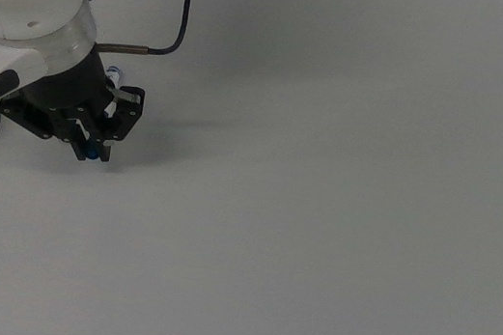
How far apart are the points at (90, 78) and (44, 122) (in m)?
0.117
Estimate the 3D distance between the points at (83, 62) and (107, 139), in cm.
13.8
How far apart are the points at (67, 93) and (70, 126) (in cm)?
11.1
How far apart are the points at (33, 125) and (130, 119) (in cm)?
9.7
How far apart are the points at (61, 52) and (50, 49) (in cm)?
1.0
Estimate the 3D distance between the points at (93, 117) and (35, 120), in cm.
6.1
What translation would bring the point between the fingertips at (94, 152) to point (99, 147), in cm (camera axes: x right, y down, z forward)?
1.4, -0.3, -2.9
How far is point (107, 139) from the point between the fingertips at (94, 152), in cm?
4.2
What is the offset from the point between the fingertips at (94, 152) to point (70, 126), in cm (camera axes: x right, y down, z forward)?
-1.1, -2.2, -4.1
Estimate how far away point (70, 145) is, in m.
0.858
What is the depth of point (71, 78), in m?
0.722
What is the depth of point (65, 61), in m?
0.692
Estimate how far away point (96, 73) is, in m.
0.749
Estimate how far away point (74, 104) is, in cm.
74.9
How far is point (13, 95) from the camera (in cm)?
79.2
